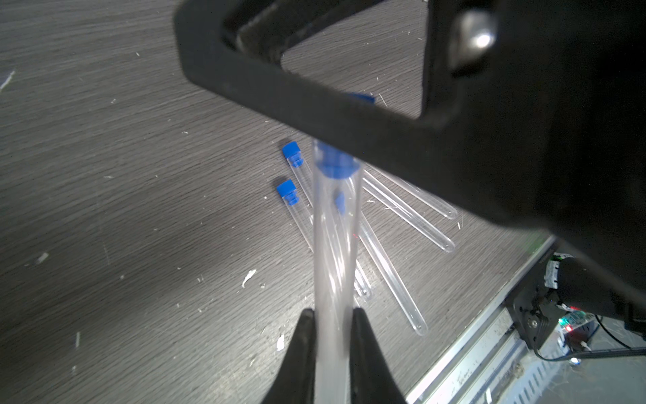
**Along the viewing direction, how far away is pixel column 94, row 367? Use a full sentence.**
The camera is separated from pixel column 94, row 367 by 15.2 cm.

**Quick one: pixel column 346, row 322 or pixel column 400, row 192, which is farther out from the camera? Use a full sentence.**
Of pixel column 400, row 192 and pixel column 346, row 322, the one sitting further away is pixel column 400, row 192.

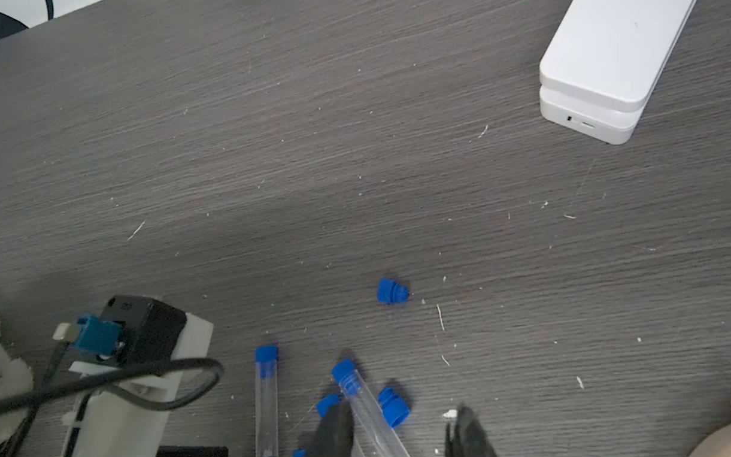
**Along the viewing direction, how far away is pixel column 300, row 282? Use a full sentence.**
The camera is separated from pixel column 300, row 282 by 33.5 cm.

**Quick one: pixel column 418, row 105 or pixel column 29, row 359, which is farther out from the camera? Use a full sentence.**
Of pixel column 29, row 359 and pixel column 418, row 105, the one sitting further away is pixel column 29, row 359.

